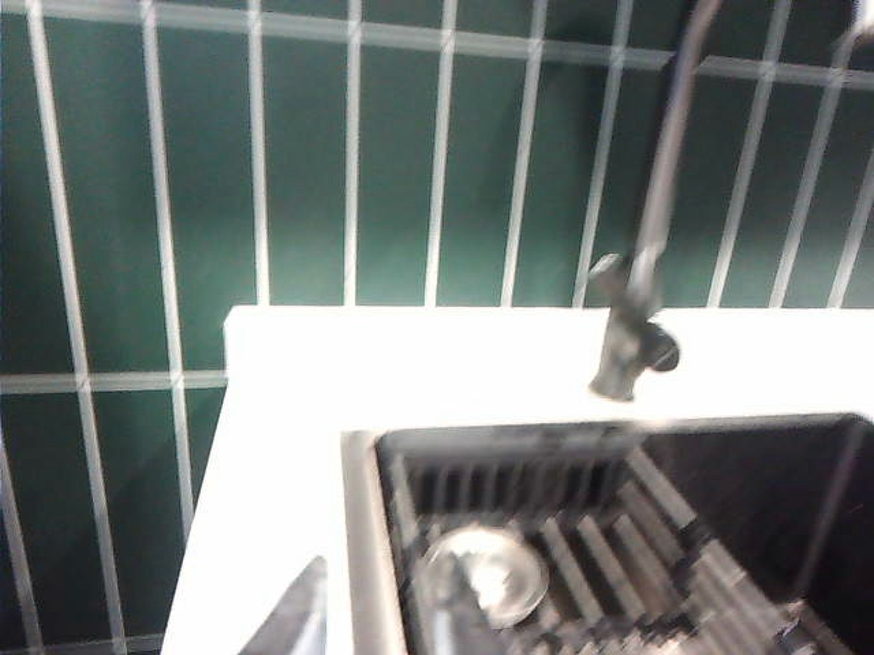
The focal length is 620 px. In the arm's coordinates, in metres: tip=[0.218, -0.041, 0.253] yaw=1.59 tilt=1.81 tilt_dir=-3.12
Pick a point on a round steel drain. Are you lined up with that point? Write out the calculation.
Round steel drain: at (490, 571)
Going straight down, the gripper lands: below the picture
Error right in the picture ≈ 0.043 m
Error up in the picture ≈ 0.285 m
Picture right, in the arm's axes = (cos(yaw), sin(yaw)) = (cos(1.59), sin(1.59)) = (-0.019, 1.000)
Picture up, in the arm's axes = (-sin(yaw), cos(yaw)) = (-1.000, -0.019)
Move = error right * picture right + error up * picture up = 0.043 * (-0.019, 1.000) + 0.285 * (-1.000, -0.019) = (-0.286, 0.038) m
Target = tip + move = (0.218, -0.041) + (-0.286, 0.038) = (-0.068, -0.003) m
Distance to move = sqrt((-0.286)^2 + 0.038^2) = 0.289 m
Lined up (within 0.02 m)? 0.289 >= 0.02, so no
